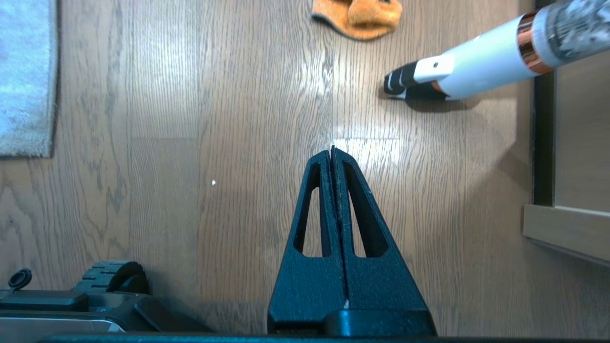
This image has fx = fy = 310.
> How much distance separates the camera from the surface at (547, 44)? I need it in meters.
Around 0.342 m.
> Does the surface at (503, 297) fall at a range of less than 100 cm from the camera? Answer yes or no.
Yes.
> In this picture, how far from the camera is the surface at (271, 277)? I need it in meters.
Around 0.581 m.
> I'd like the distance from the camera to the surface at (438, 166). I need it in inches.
Around 22.7 in.
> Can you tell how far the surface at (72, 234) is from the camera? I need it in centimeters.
Around 58.6 cm.
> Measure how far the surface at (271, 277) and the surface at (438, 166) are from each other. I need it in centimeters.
Around 38.1 cm.
